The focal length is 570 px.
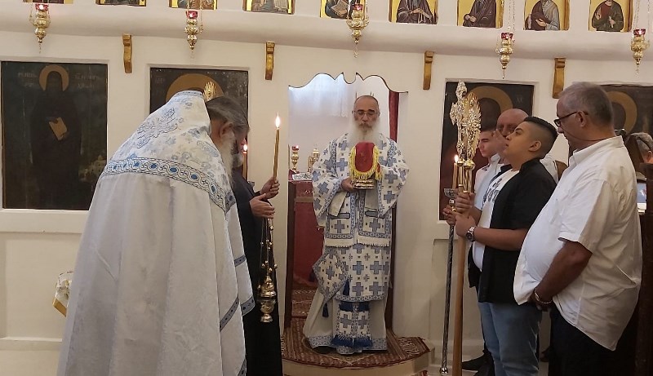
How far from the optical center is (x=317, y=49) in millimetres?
4652

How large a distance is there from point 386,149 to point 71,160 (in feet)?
8.40

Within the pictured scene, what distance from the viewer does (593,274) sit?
8.03ft

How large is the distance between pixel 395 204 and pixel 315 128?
2.77 metres

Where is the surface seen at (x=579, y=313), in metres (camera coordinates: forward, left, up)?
(2.45, -1.09, -0.54)

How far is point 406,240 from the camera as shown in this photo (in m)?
4.81

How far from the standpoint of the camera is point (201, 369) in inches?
76.2

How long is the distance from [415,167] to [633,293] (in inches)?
96.0

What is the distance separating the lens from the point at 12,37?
14.6 feet

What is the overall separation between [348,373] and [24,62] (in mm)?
3524

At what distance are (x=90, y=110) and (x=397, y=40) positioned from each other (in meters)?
2.57

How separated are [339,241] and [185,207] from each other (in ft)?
8.40

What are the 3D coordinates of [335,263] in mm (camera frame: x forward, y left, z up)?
(4395, -67, -584)

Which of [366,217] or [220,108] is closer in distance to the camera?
[220,108]

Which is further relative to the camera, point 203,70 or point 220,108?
point 203,70

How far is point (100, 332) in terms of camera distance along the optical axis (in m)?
2.04

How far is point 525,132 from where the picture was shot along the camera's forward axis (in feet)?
9.80

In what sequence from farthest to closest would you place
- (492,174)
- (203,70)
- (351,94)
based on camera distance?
(351,94) > (203,70) > (492,174)

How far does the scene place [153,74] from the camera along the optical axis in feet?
15.1

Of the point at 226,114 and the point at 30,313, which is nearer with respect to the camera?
the point at 226,114

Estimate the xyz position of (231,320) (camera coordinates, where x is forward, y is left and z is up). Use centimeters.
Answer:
(206, 35, -48)

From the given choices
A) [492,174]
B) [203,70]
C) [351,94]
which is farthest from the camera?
[351,94]

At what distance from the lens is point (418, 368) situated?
14.4 feet
